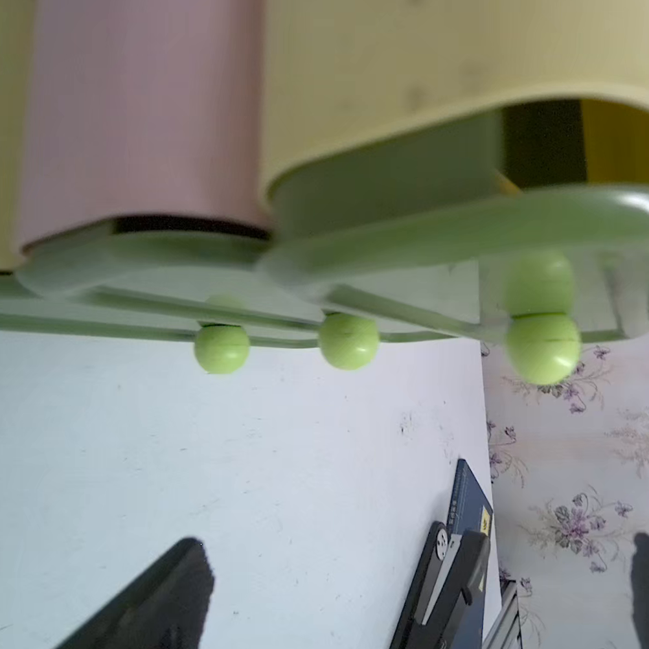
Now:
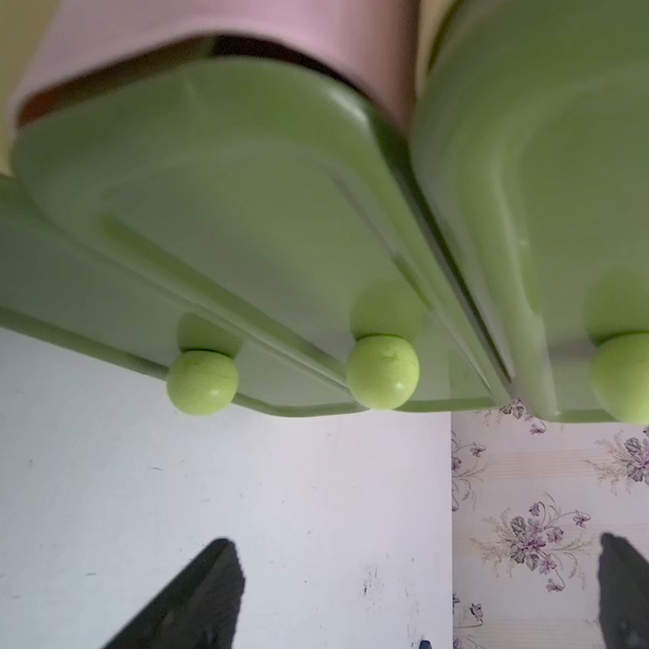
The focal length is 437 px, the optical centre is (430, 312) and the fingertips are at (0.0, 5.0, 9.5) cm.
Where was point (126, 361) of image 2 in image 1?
[161, 336]
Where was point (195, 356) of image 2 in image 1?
[211, 331]
